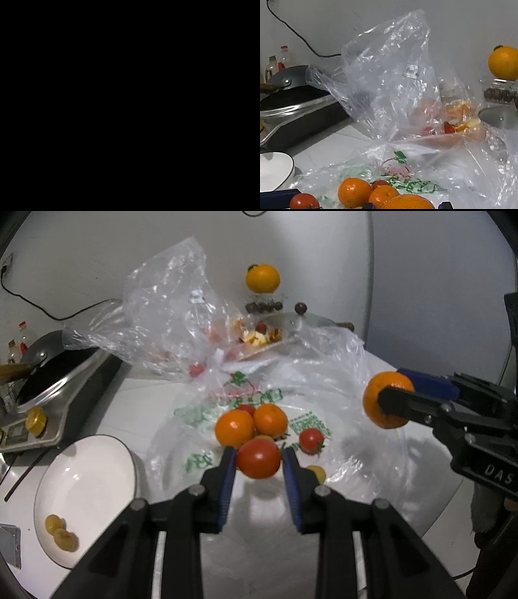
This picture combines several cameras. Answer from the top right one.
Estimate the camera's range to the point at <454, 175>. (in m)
0.26 m or so.
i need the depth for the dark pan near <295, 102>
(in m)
Estimated at 0.51 m.
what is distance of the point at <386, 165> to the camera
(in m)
That's 0.32 m.
